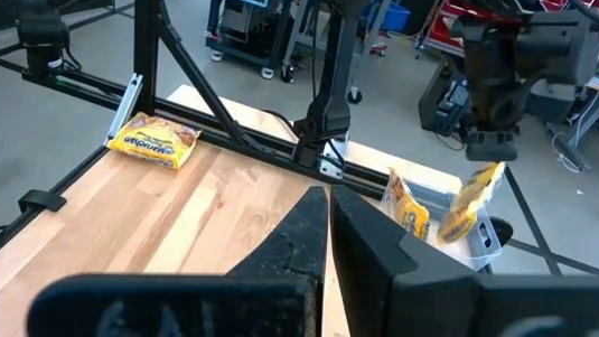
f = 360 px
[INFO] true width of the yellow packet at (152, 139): 138 mm.
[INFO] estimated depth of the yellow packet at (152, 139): 682 mm.
